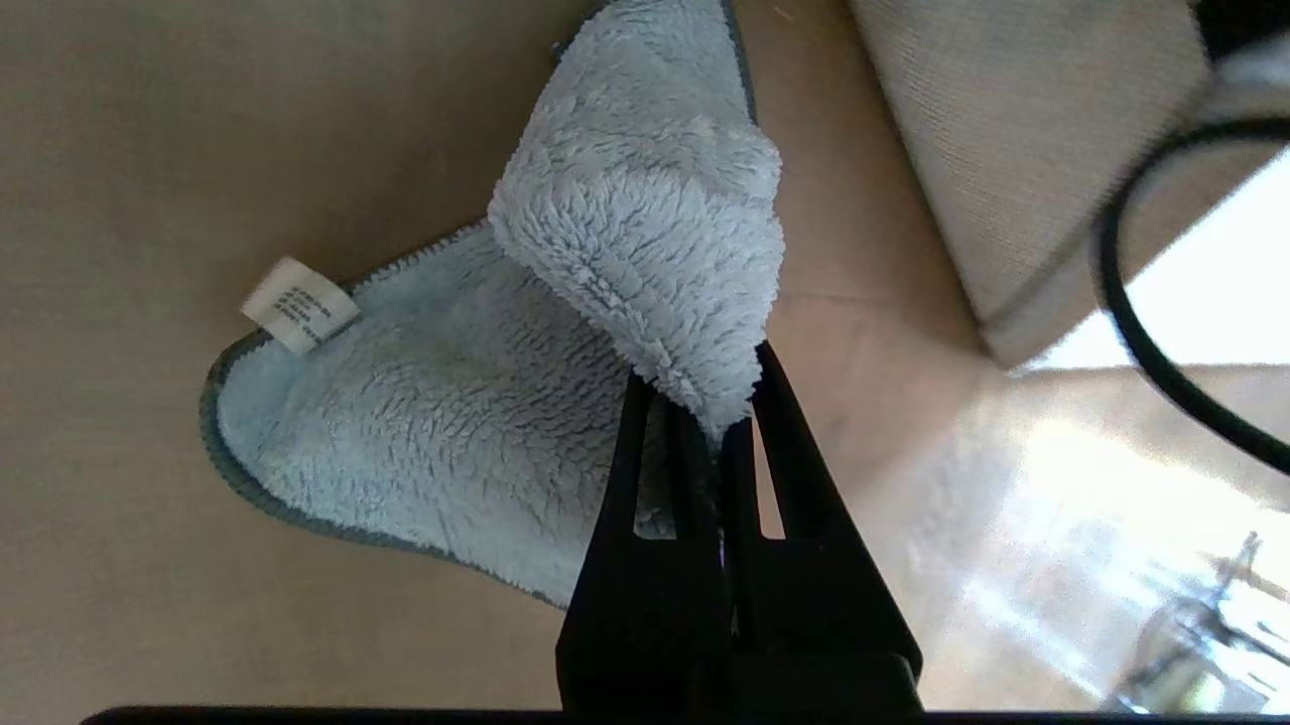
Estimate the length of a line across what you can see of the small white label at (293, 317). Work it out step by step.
Physical size ≈ 2.2 cm
Edge pixels: (275, 340), (325, 277)
Size in the image = √((325 - 275)² + (340 - 277)²) = 80 px
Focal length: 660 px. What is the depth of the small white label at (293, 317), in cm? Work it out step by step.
Depth = focal length · physical size / size in the image = 660 · 2.2 / 80 = 18.2 cm
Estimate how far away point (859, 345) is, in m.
0.355
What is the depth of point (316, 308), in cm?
18.0
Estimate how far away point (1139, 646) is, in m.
1.020
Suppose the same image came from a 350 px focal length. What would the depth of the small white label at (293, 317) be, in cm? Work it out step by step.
Depth = focal length · physical size / size in the image = 350 · 2.2 / 80 = 9.6 cm
